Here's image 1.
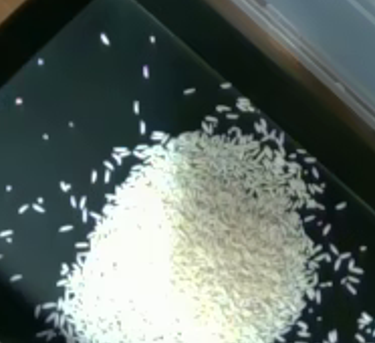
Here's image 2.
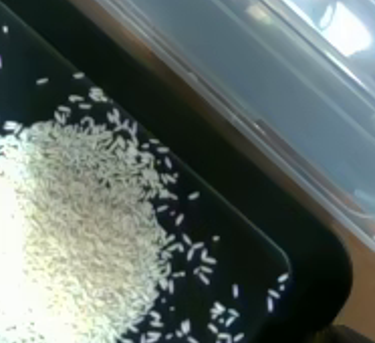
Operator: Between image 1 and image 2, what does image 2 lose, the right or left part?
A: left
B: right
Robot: A
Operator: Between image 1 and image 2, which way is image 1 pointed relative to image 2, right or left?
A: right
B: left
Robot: B
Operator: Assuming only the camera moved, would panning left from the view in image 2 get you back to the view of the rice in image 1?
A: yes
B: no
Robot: A
